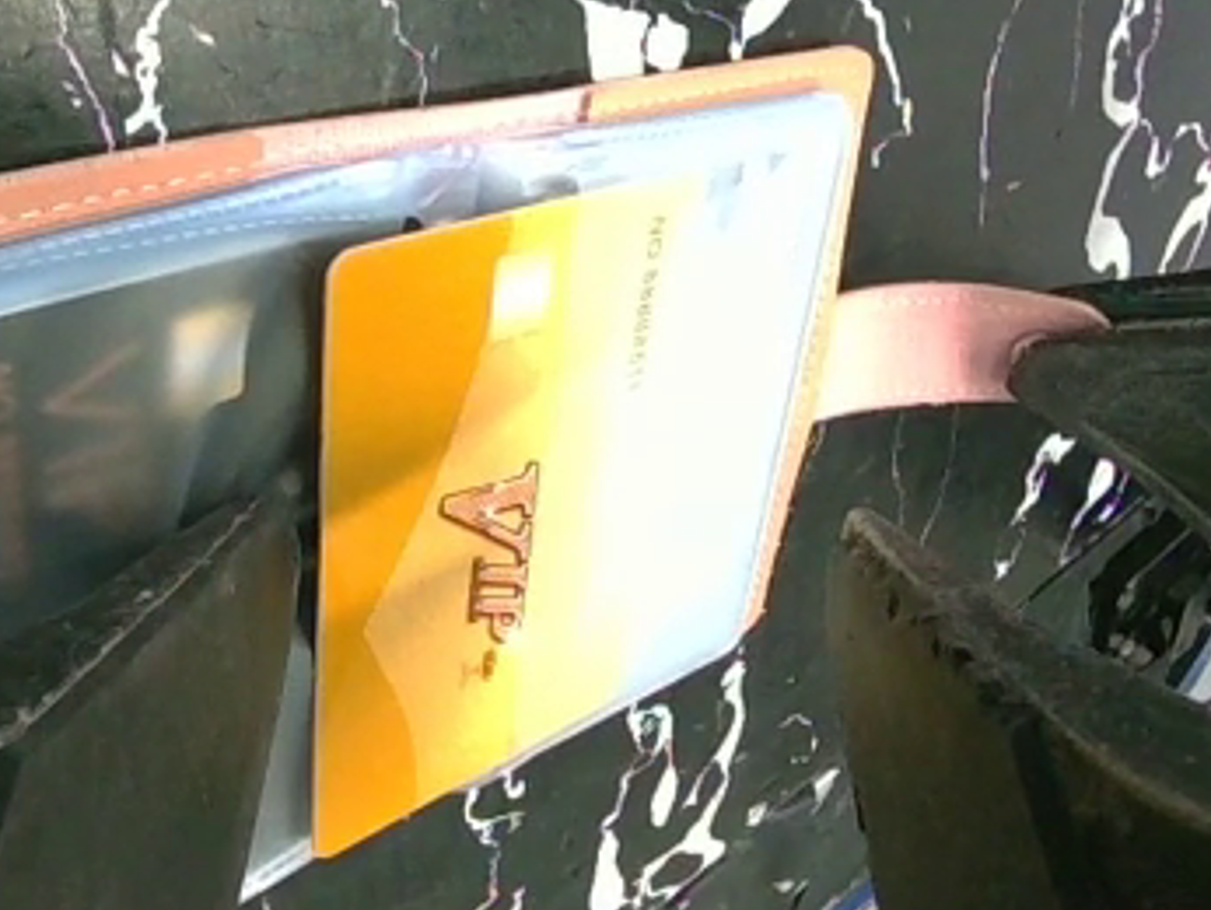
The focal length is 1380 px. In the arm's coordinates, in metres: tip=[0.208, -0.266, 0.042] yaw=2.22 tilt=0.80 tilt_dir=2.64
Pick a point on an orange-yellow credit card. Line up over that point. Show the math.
Orange-yellow credit card: at (526, 355)
Going straight down, the gripper lands at: (445, 456)
Error right in the picture ≈ 0.012 m
Error up in the picture ≈ 0.008 m
Picture right, in the arm's axes = (cos(yaw), sin(yaw)) = (cos(2.22), sin(2.22)) = (-0.605, 0.797)
Picture up, in the arm's axes = (-sin(yaw), cos(yaw)) = (-0.797, -0.605)
Move = error right * picture right + error up * picture up = 0.012 * (-0.605, 0.797) + 0.008 * (-0.797, -0.605) = (-0.014, 0.005) m
New position = tip + move = (0.208, -0.266) + (-0.014, 0.005) = (0.194, -0.261) m
Distance to move = sqrt((-0.014)^2 + 0.005^2) = 0.015 m
Lined up to begin with (within 0.02 m)? 0.015 < 0.02, so yes
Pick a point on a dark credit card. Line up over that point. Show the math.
Dark credit card: at (113, 414)
Going straight down, the gripper lands at: (445, 456)
Error right in the picture ≈ -0.036 m
Error up in the picture ≈ 0.021 m
Picture right, in the arm's axes = (cos(yaw), sin(yaw)) = (cos(2.22), sin(2.22)) = (-0.605, 0.797)
Picture up, in the arm's axes = (-sin(yaw), cos(yaw)) = (-0.797, -0.605)
Move = error right * picture right + error up * picture up = -0.036 * (-0.605, 0.797) + 0.021 * (-0.797, -0.605) = (0.005, -0.041) m
New position = tip + move = (0.208, -0.266) + (0.005, -0.041) = (0.213, -0.307) m
Distance to move = sqrt(0.005^2 + (-0.041)^2) = 0.041 m
Lined up to begin with (within 0.02 m)? 0.041 >= 0.02, so no
